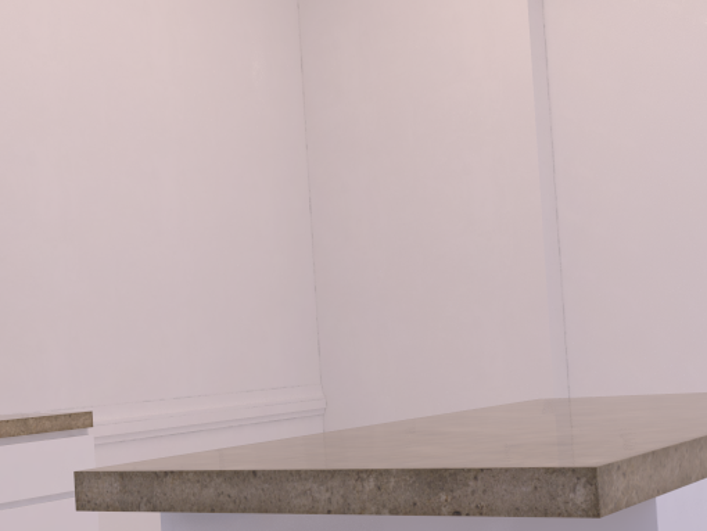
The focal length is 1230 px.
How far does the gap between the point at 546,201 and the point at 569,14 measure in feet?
2.55

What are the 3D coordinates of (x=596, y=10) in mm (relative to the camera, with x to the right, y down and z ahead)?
(983, -1033, 4931)

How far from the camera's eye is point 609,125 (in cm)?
488

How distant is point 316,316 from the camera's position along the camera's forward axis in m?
5.54

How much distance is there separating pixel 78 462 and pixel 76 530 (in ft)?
0.60

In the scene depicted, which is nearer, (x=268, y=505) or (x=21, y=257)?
(x=268, y=505)

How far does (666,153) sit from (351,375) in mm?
1686

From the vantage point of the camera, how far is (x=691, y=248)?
4.67 m

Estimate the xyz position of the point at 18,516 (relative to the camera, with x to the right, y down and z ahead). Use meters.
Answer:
(-0.86, 0.65, 3.29)

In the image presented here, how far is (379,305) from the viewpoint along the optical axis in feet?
17.6

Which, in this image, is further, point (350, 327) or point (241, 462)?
point (350, 327)

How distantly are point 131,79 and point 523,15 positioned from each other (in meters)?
1.56

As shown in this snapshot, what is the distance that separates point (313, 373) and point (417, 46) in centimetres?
150

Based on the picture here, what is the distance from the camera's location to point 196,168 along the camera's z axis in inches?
197

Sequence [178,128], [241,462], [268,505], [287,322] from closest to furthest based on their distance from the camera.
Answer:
[268,505]
[241,462]
[178,128]
[287,322]

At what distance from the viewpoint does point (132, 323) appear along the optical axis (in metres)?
4.64

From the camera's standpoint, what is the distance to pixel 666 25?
4.76 metres

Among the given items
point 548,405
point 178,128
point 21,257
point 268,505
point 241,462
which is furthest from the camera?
point 178,128

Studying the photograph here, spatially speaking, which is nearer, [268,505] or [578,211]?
[268,505]

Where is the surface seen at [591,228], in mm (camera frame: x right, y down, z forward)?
(962, -153, 4920)

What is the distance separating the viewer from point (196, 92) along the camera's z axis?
16.5 feet

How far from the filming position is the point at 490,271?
5.03 metres

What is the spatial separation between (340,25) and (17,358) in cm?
216
